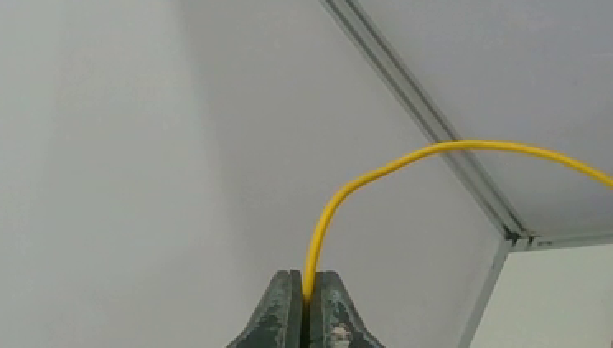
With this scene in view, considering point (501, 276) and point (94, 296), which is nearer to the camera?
point (94, 296)

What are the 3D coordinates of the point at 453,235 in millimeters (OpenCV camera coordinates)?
(223, 93, 1071)

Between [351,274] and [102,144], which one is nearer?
[102,144]

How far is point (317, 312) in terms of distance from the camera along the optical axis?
0.12 m

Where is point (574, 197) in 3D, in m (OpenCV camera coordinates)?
(0.395, 0.035, 1.041)

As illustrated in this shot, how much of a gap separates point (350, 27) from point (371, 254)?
1.039ft

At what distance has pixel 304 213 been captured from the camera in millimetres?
896

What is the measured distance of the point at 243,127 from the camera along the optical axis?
861mm

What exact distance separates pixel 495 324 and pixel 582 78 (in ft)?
1.18

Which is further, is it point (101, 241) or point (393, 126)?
point (393, 126)

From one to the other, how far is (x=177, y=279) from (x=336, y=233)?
239mm

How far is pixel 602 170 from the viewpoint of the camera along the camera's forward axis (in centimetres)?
98.1

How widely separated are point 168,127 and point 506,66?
1.464 feet

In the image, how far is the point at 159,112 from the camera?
0.79 m

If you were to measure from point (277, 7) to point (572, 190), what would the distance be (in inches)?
19.73

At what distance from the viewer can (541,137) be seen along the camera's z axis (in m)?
0.99

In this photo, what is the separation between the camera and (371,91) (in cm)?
101.0

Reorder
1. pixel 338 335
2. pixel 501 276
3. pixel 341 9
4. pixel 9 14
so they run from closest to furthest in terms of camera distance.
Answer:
pixel 338 335 → pixel 9 14 → pixel 341 9 → pixel 501 276

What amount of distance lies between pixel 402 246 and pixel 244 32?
365 mm

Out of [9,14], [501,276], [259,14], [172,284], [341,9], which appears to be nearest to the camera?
[9,14]

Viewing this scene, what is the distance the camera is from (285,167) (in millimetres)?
892

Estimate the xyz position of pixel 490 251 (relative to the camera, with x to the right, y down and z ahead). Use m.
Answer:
(0.291, 0.123, 1.118)

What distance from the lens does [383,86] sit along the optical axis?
1.03m
